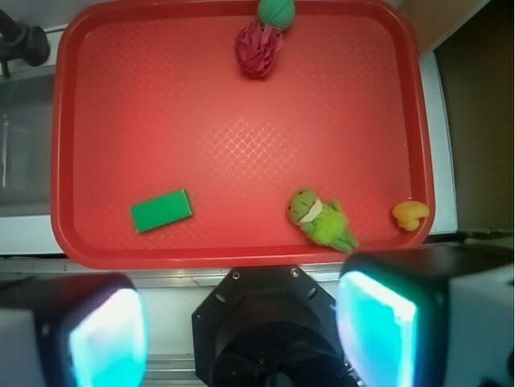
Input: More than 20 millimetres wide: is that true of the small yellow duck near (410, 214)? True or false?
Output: True
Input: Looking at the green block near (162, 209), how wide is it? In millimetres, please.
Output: 30
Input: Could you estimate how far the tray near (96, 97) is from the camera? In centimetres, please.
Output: 29.0
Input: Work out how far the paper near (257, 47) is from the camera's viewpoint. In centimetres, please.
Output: 26.7
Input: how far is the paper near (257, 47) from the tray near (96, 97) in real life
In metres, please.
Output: 0.186
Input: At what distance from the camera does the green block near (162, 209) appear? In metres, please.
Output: 0.277
